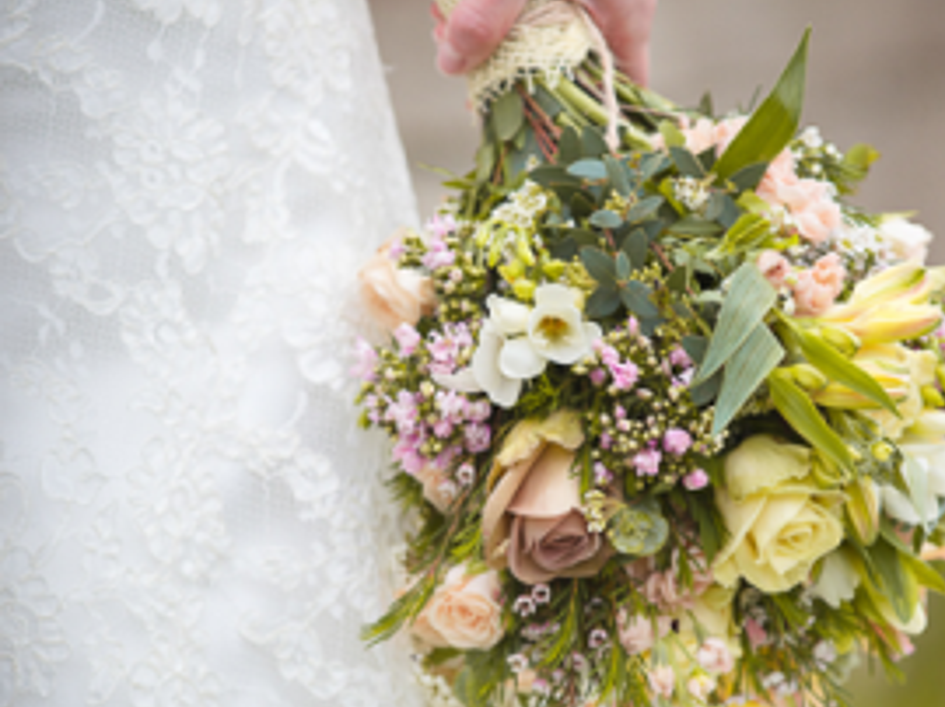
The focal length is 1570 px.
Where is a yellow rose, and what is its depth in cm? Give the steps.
Pixel: (775, 516)
Edges: (771, 435), (771, 589)
Apparent size = 589 - 435 = 154 px
Physical size ≈ 4.9 cm
Depth = focal length * physical size / apparent size = 1570 * 4.9 / 154 = 50.0 cm
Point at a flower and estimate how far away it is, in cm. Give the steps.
Pixel: (540, 505)
Edges: (537, 418), (544, 579)
Apparent size = sqrt((544 - 537)^2 + (579 - 418)^2) = 161 px
Physical size ≈ 5.2 cm
Depth = focal length * physical size / apparent size = 1570 * 5.2 / 161 = 50.7 cm
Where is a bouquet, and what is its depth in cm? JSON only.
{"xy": [642, 372], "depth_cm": 50.7}
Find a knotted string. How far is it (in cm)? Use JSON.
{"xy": [540, 19], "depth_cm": 59.5}
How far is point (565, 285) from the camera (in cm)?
51.7
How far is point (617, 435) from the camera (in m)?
0.500
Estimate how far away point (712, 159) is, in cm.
55.1
